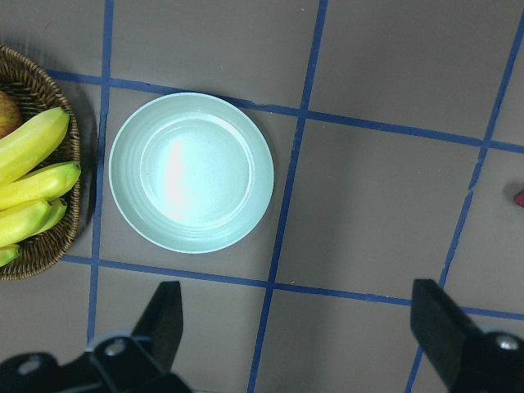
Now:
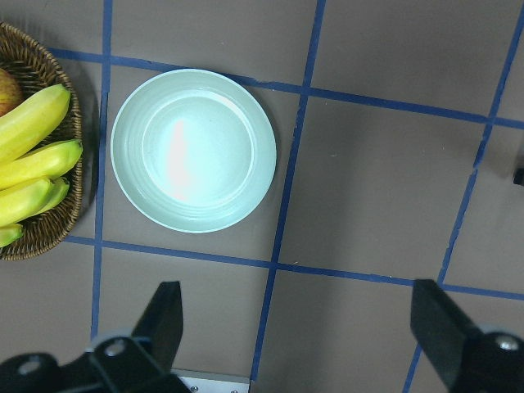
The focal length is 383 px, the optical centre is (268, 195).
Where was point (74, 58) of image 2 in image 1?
[73, 80]
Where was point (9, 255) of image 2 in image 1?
[5, 274]
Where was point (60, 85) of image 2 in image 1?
[59, 108]
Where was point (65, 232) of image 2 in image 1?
[61, 252]
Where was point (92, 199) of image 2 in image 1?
[89, 219]
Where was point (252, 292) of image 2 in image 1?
[249, 312]
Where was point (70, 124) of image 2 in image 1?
[69, 146]
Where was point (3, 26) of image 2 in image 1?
[3, 50]
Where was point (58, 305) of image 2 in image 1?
[54, 324]
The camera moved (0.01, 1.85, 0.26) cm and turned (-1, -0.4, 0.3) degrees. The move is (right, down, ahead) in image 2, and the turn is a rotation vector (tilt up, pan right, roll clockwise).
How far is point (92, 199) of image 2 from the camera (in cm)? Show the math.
In image 1: (89, 219)
Lens distortion: small
Corrected for the turn = (89, 219) rotated by (1, 0.4, -0.3) degrees = (93, 213)
Disparity in y = 213 - 199 = 14 px
Pixels from centre = 213 - 195 = 18 px
Depth = (focal length · move down - pixels from centre · move ahead) / disparity = (383 · 1.85 - 18 · 0.26) / 14 = (708.55 - 4.68) / 14 = 703.87 / 14 = 50.3 cm
